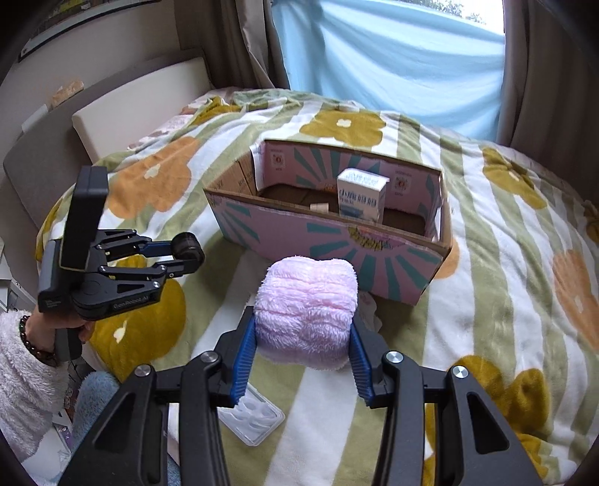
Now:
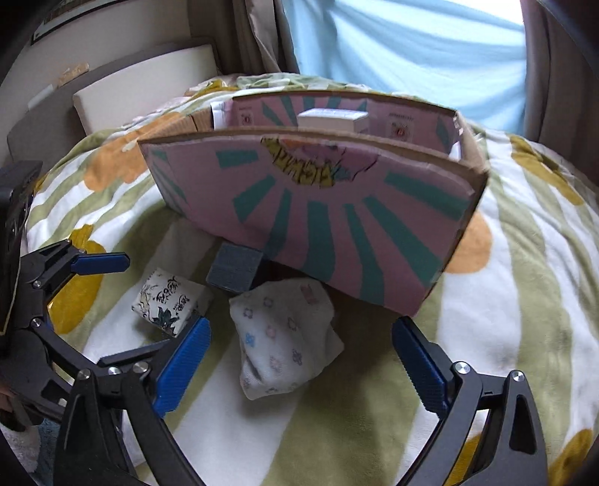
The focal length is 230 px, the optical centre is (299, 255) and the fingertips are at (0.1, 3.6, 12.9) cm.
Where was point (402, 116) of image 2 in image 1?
[403, 173]
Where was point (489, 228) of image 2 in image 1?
[458, 246]
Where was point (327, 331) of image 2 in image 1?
[373, 317]
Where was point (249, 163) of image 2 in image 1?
[334, 233]
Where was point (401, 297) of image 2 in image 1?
[409, 297]
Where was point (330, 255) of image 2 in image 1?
[372, 279]
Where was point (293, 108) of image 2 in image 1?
[322, 158]
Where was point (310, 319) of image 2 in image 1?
[367, 312]
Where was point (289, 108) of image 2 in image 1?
[319, 159]
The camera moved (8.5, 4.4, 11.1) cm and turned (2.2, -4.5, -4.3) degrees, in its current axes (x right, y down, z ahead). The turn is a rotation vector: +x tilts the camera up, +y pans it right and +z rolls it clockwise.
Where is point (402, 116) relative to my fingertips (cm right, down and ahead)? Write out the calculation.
Same point in image 1: (403, 173)
Lens distortion: too large to triangulate
Estimated depth: about 18.9 cm
Right of the camera: about 10.7 cm
Down from the camera: about -14.5 cm
From the fingertips = (right, down, depth) - fingertips = (10.7, -14.5, 18.9) - (0.1, 3.6, 12.9) = (10.6, -18.1, 6.0) cm
Would the fingertips close on that exact spot? no
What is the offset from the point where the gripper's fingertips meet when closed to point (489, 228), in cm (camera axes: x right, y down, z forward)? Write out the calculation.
Same point in image 1: (458, 246)
Lens distortion: too large to triangulate
Estimated depth: about 17.3 cm
Right of the camera: about 19.4 cm
Down from the camera: about -2.8 cm
From the fingertips = (right, down, depth) - fingertips = (19.4, -2.8, 17.3) - (0.1, 3.6, 12.9) = (19.3, -6.4, 4.4) cm
Would the fingertips close on that exact spot? no
